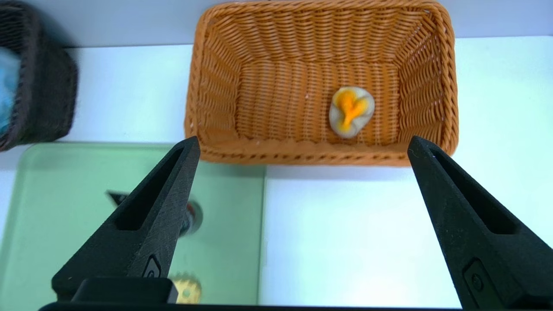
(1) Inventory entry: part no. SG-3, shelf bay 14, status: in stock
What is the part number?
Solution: The part number is SG-3.
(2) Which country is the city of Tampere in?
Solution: Tampere is in Finland.
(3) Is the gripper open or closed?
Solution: It is open.
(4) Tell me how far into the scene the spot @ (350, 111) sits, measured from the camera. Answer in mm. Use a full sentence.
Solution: The spot @ (350, 111) lies at roughly 337 mm from the camera.
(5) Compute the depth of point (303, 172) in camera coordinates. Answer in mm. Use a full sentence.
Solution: In this image, the depth of point (303, 172) is roughly 389 mm.
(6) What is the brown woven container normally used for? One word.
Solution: Storage
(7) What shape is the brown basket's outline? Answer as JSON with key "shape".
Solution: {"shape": "rectangle"}
